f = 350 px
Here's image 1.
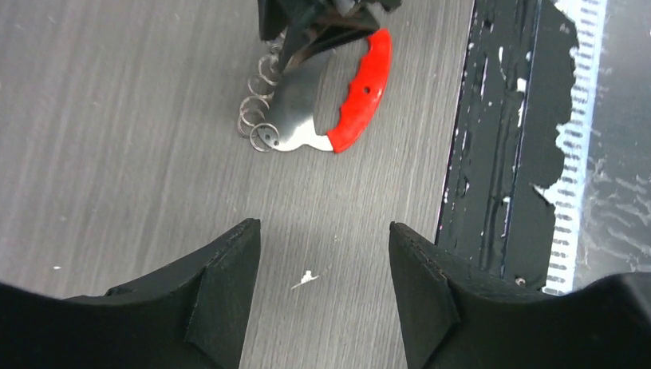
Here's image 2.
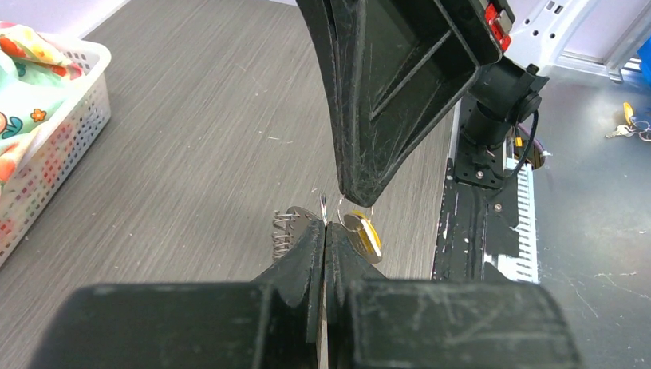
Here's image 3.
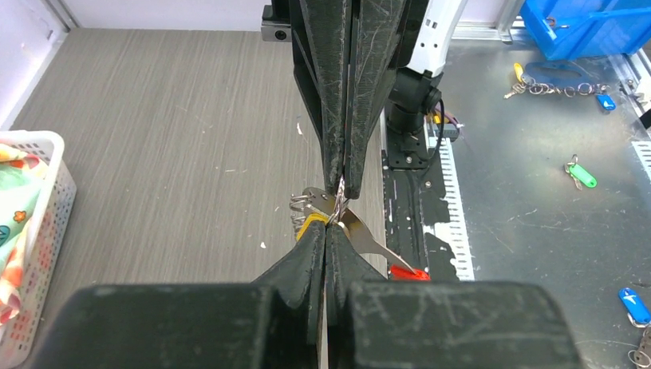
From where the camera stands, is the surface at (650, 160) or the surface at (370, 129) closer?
surface at (370, 129)
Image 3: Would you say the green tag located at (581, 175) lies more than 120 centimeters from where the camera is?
No.
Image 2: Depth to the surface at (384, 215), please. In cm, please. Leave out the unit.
46.7
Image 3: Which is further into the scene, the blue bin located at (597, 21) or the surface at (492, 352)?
blue bin located at (597, 21)
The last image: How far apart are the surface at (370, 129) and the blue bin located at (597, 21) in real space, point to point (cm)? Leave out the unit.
77.6
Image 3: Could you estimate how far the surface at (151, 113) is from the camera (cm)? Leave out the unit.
67.5
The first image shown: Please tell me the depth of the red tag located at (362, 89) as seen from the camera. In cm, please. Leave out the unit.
29.3
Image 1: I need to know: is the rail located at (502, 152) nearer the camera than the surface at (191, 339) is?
No.
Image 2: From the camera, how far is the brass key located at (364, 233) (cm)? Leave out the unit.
15.5
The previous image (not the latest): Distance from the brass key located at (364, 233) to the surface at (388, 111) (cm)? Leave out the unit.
5.4
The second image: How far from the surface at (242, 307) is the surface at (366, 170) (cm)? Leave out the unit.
11.2
